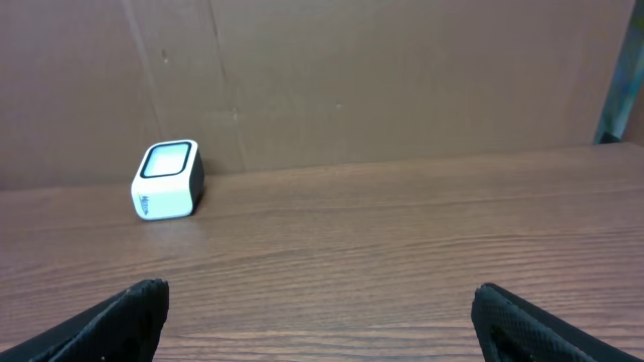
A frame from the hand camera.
**Question:** Estimate the true distance between the surface at (605, 237) and the surface at (368, 117). Reply in plain English.
**Answer:** Approximately 380 mm.

**Question:** Estimate the true distance between the surface at (400, 234) and the surface at (324, 66). Reply in plain English.
**Answer:** Approximately 320 mm.

**Question:** Estimate the true distance between the surface at (588, 154) and the surface at (558, 50). Reply in plain English.
**Answer:** Approximately 192 mm.

